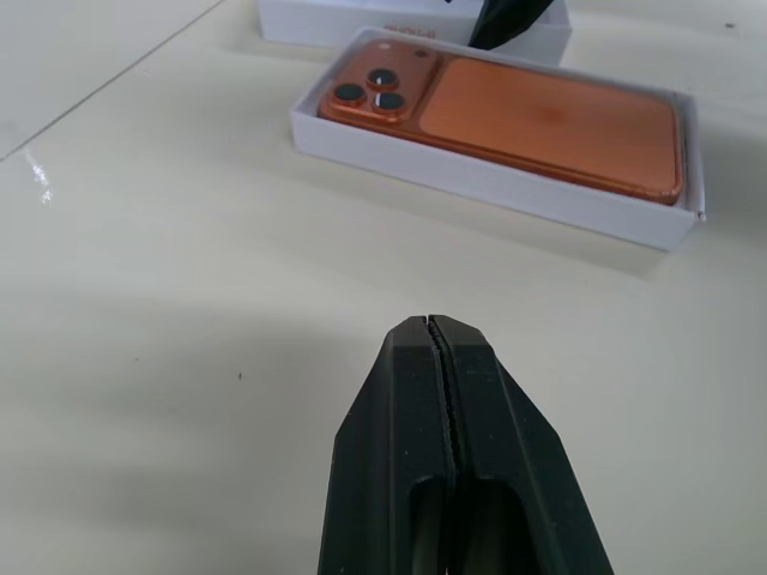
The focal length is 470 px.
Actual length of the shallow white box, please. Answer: 183 mm
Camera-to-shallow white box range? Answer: 205 mm
